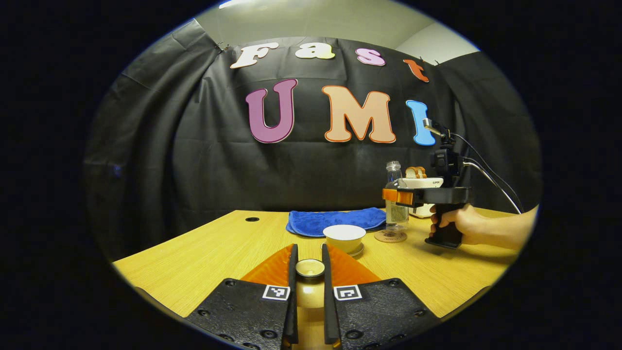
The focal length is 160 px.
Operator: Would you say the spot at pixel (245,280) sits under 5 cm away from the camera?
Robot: no
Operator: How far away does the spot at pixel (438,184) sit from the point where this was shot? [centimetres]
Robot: 42.5 cm
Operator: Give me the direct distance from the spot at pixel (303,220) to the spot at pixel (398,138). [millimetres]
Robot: 619 mm
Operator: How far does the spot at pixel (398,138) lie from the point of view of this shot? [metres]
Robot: 0.657 m
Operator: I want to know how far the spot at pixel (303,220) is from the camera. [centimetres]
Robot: 46.3 cm
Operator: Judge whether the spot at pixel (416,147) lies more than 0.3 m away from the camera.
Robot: yes
